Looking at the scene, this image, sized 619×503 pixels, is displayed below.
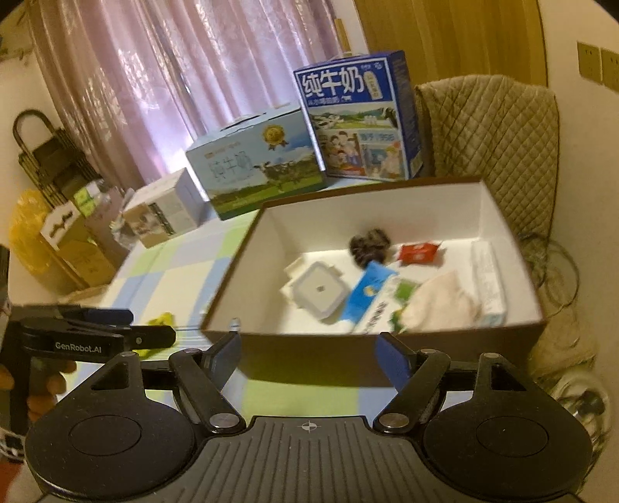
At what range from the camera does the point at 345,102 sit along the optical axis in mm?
518

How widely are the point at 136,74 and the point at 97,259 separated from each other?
1.066m

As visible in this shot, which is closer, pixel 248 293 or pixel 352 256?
pixel 248 293

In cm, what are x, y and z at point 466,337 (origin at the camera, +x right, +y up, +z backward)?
(12.9, -5.8, -20.9)

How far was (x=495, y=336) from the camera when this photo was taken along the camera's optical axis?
0.659 feet

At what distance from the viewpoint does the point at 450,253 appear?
41.5 cm

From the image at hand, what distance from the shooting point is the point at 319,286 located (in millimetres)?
393

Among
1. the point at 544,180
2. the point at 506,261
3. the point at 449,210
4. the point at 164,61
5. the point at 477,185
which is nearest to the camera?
the point at 506,261

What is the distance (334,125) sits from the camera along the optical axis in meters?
0.576

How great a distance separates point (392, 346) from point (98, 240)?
1444mm

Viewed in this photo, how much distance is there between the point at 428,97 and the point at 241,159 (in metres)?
0.442

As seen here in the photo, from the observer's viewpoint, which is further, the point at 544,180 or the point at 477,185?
the point at 544,180

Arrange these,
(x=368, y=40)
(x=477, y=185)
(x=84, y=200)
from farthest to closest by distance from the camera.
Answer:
(x=84, y=200), (x=368, y=40), (x=477, y=185)

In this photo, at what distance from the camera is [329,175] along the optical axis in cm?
69.7

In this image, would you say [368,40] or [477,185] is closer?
[477,185]

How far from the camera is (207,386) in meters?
0.071

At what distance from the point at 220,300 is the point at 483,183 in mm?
383

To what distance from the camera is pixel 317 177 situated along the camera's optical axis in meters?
0.643

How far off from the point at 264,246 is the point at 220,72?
4.314ft

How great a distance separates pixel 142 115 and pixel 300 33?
3.348ft

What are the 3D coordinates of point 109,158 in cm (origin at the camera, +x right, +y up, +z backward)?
(-137.8, 75.7, -153.7)

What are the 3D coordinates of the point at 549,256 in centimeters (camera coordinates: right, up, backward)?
(75.2, 3.7, -67.4)

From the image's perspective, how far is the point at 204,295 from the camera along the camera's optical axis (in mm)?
522
